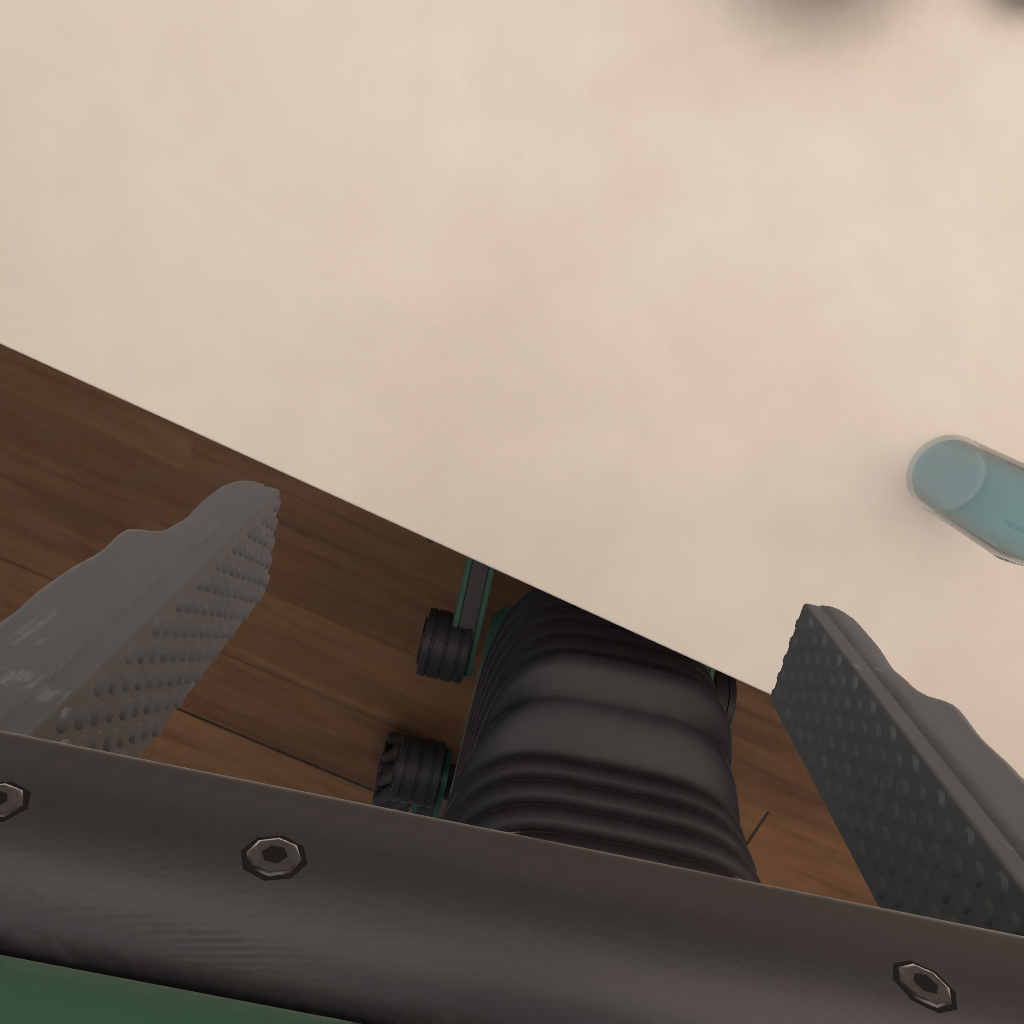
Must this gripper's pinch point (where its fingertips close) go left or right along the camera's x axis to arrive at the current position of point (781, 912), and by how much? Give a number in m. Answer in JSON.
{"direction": "right", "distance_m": 0.018}

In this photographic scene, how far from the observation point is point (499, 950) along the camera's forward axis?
61 millimetres

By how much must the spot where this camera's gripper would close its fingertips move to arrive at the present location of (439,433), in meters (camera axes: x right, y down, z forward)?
(-0.048, -0.065, 0.341)

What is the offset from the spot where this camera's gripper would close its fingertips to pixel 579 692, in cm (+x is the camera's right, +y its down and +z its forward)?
(5.9, 15.1, 63.1)

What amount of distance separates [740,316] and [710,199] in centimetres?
6.7

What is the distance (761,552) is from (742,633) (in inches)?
2.19

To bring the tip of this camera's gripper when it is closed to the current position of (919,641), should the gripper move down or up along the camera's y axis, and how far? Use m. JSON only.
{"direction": "down", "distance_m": 0.065}

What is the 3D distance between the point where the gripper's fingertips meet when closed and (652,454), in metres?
0.355

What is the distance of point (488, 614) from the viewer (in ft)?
4.546

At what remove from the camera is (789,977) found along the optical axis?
0.212ft

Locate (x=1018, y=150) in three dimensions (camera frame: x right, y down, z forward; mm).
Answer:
(274, -196, 472)

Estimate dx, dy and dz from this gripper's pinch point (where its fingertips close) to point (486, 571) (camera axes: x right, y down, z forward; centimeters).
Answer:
(-3.7, 5.8, 92.6)

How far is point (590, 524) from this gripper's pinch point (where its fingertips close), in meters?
0.359

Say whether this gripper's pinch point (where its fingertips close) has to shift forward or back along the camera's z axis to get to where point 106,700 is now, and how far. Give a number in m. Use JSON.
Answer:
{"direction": "back", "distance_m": 0.076}

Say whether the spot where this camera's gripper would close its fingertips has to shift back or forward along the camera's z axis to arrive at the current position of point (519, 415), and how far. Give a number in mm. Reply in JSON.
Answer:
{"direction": "forward", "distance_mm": 336}

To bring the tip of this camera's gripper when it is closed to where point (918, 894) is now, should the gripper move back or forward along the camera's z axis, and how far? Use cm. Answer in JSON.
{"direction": "back", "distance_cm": 6.3}

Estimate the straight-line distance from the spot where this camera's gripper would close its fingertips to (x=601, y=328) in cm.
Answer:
34.7

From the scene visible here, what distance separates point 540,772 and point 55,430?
37.93 inches

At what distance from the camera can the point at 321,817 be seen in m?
0.070

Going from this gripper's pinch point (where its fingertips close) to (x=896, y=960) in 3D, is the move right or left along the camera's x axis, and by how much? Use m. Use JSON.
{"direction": "right", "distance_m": 0.026}
